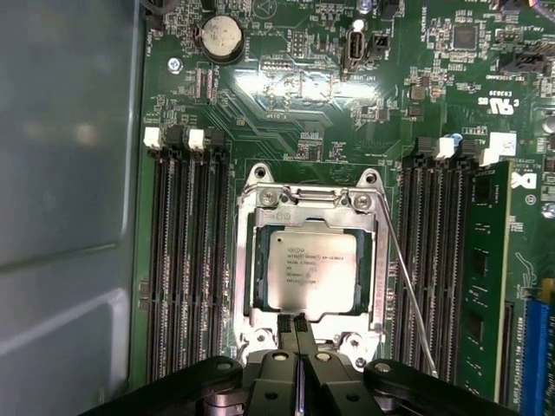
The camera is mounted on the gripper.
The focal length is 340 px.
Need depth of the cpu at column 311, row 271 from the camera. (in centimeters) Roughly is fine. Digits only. 17
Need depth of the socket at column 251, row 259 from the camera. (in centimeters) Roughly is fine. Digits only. 17
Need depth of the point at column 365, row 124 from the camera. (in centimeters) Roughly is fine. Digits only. 18
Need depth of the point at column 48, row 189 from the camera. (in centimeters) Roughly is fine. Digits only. 11
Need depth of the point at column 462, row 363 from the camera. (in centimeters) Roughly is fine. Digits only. 17
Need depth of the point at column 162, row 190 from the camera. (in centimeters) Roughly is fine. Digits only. 17
